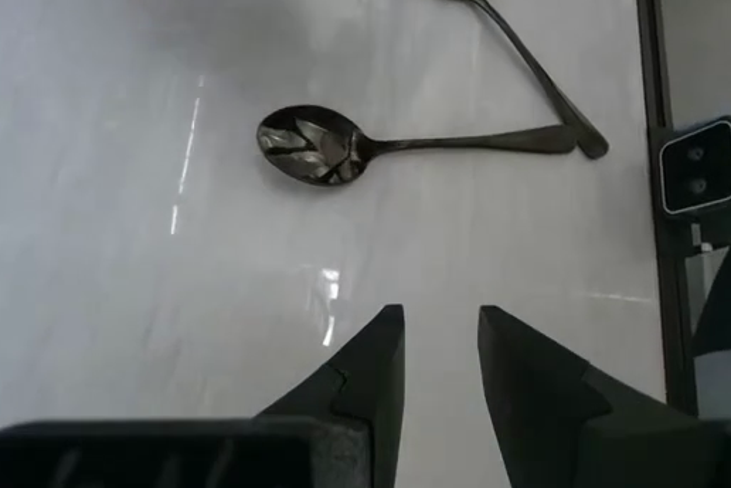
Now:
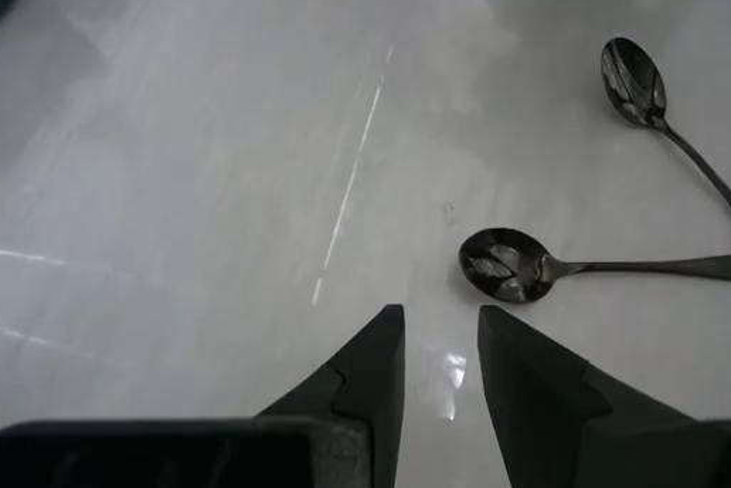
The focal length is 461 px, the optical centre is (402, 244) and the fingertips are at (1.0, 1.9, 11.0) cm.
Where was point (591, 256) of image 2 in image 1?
[405, 133]
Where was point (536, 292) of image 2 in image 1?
[347, 172]
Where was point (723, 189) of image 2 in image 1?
[531, 62]
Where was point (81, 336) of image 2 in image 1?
out of view
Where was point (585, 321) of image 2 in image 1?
[402, 202]
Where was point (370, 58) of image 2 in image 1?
out of view
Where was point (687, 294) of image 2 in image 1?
[496, 168]
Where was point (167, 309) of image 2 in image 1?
out of view
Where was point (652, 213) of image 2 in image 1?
[465, 88]
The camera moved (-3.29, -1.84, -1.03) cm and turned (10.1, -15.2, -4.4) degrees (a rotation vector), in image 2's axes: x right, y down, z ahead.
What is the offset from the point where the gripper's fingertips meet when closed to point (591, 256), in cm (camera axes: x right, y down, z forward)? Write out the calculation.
Match in image 1: (405, 133)
Lens distortion: small
With the camera's turn undone = (405, 133) rotated by (-10.1, 15.2, 4.4) degrees = (535, 219)
Parallax in x = 535 − 591 = -56 px
Pixels from centre = 535 − 402 = 133 px
Depth = (focal length × move right − pixels from centre × move ahead) ÷ parallax = (461 × (-3.29) − 133 × (-1.03)) ÷ (-56) = (-1516.69 − (-136.99)) ÷ (-56) = -1379.7 ÷ (-56) = 24.6 cm
Right of the camera = (x − centre x) × depth ÷ focal length = (591 − 402) × 24.6 ÷ 461 = 10.1 cm
Down from the camera = (y − centre y) × depth ÷ focal length = (256 − 244) × 24.6 ÷ 461 = 0.6 cm
From the fingertips = (right, down, depth) − fingertips = (10.1, 0.6, 24.6) − (1.0, 1.9, 11.0) = (9.1, -1.3, 13.6) cm
Between the fingers? no
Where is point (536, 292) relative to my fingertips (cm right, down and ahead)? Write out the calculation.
Match in image 1: (347, 172)
Lens distortion: small
With the camera's turn undone = (347, 172) rotated by (-10.1, 15.2, 4.4) degrees = (473, 255)
Parallax in x = 473 − 536 = -63 px
Pixels from centre = 473 − 402 = 71 px
Depth = (focal length × move right − pixels from centre × move ahead) ÷ parallax = (461 × (-3.29) − 71 × (-1.03)) ÷ (-63) = (-1516.69 − (-73.13)) ÷ (-63) = -1443.56 ÷ (-63) = 22.9 cm
Right of the camera = (x − centre x) × depth ÷ focal length = (536 − 402) × 22.9 ÷ 461 = 6.7 cm
Down from the camera = (y − centre y) × depth ÷ focal length = (292 − 244) × 22.9 ÷ 461 = 2.4 cm
From the fingertips = (right, down, depth) − fingertips = (6.7, 2.4, 22.9) − (1.0, 1.9, 11.0) = (5.7, 0.5, 11.9) cm
Between the fingers? no
